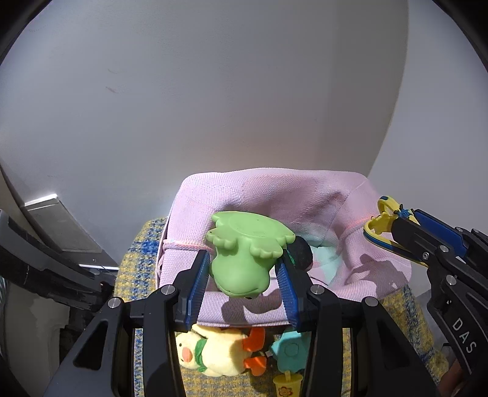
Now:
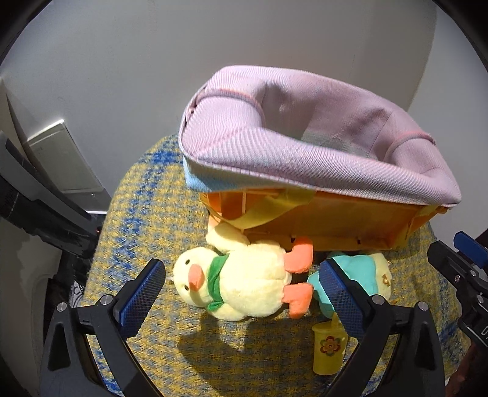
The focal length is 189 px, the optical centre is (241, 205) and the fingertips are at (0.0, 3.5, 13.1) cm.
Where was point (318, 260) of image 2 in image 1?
[279, 332]
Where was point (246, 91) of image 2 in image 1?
[198, 237]
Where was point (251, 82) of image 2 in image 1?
[203, 218]
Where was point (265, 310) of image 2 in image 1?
[234, 373]
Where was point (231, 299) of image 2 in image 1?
[211, 367]
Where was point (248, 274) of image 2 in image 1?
[219, 354]
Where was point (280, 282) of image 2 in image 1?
[241, 358]
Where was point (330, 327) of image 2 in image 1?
[284, 380]
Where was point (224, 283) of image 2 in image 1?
[204, 359]
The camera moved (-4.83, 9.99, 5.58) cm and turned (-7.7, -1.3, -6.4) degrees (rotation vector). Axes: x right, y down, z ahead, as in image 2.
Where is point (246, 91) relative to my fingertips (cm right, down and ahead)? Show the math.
In image 1: (198, 237)
Lens distortion: too large to triangulate
Estimated depth: about 14.1 cm
Right of the camera: about 0.5 cm
Down from the camera: about -9.9 cm
Offset = (right, down, depth) - fingertips = (0.5, -9.9, 14.1) - (0.0, 3.5, 13.1) = (0.5, -13.4, 1.0) cm
Between the fingers? no
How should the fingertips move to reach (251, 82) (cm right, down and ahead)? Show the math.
In image 1: (203, 218)
Lens distortion: too large to triangulate
Estimated depth: about 15.6 cm
Right of the camera: about 1.0 cm
Down from the camera: about -12.0 cm
Offset = (right, down, depth) - fingertips = (1.0, -12.0, 15.6) - (0.0, 3.5, 13.1) = (1.0, -15.5, 2.5) cm
Between the fingers? no
